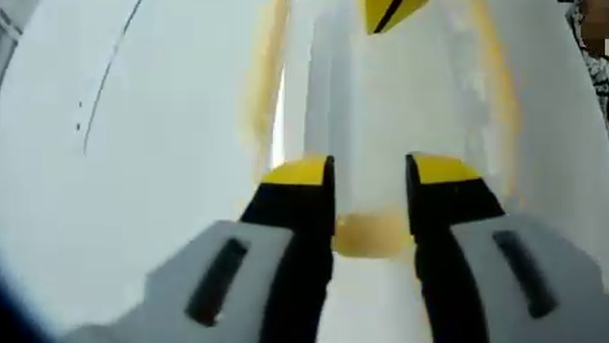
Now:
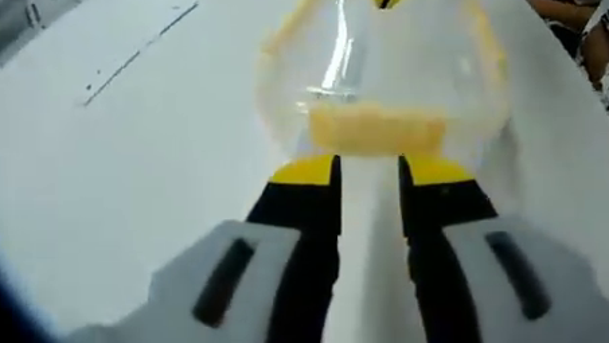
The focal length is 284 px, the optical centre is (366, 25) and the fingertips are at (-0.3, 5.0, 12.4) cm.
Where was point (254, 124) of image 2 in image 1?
[238, 129]
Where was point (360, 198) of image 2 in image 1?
[355, 195]
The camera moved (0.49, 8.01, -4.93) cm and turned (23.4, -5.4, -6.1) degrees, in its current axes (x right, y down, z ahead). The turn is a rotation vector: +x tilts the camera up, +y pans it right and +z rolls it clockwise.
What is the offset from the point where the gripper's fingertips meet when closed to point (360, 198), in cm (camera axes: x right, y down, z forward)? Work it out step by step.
Match in image 1: (355, 195)
Lens distortion: too large to triangulate
Depth ≈ 15.7 cm
Right of the camera ≈ -0.4 cm
Down from the camera ≈ 11.0 cm
Offset = (right, down, depth) − fingertips = (-0.4, 11.0, 15.7) − (-0.3, 5.0, 12.4) = (-0.1, 6.0, 3.3) cm
Between the fingers? no
